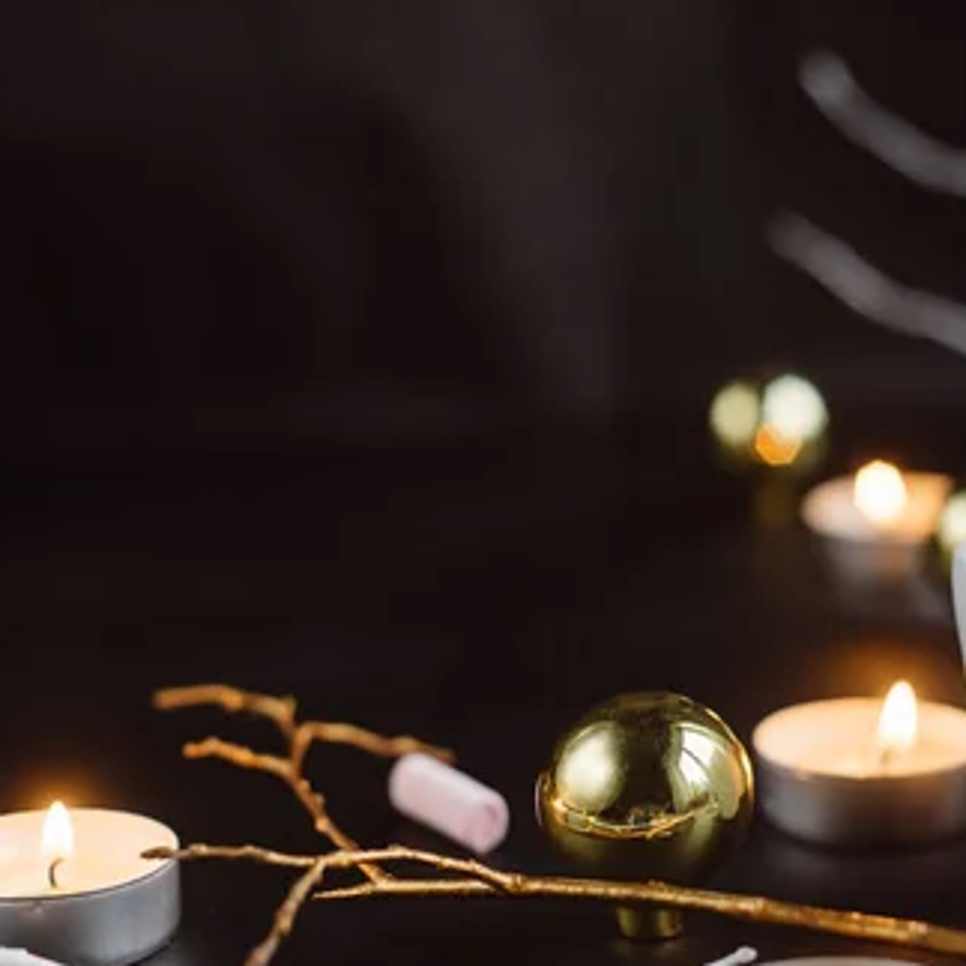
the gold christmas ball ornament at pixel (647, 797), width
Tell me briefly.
About 0.030m, judging by the image.
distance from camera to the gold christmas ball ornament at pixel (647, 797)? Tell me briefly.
Roughly 0.523m.
